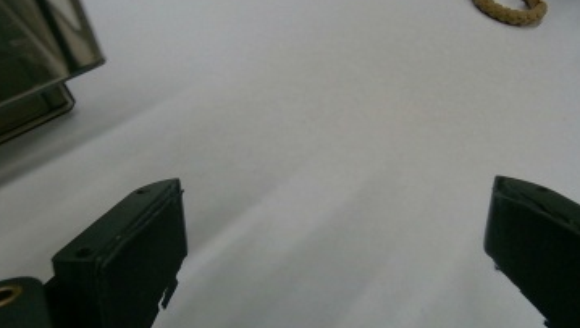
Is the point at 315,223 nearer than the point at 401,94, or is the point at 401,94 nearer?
the point at 315,223

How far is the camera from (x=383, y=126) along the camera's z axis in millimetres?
173

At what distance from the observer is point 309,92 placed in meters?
0.181

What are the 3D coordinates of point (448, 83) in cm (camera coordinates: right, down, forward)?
(9.0, -4.6, 19.7)

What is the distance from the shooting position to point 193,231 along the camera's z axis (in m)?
0.133

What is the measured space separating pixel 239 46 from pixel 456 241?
0.483 feet

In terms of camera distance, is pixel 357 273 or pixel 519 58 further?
pixel 519 58

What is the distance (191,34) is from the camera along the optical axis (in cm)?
19.8

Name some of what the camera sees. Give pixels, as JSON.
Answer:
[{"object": "ring", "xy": [511, 0]}]

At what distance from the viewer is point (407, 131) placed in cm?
17.3

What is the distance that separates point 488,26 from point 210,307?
0.245 m

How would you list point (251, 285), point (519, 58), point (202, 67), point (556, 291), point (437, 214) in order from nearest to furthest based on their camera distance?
point (556, 291)
point (251, 285)
point (437, 214)
point (202, 67)
point (519, 58)

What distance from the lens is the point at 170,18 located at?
20.4 centimetres

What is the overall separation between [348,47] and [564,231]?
162 millimetres

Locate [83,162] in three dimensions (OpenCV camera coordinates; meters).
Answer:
(-0.085, -0.001, 0.145)

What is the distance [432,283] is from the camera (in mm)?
130

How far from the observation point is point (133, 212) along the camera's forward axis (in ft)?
0.232

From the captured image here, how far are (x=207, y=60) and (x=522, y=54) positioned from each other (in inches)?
7.72
